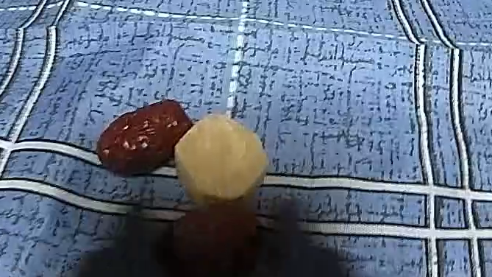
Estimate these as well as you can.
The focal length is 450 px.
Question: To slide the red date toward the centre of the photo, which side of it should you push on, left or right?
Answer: left

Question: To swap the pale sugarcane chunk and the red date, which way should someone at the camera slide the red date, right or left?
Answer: right

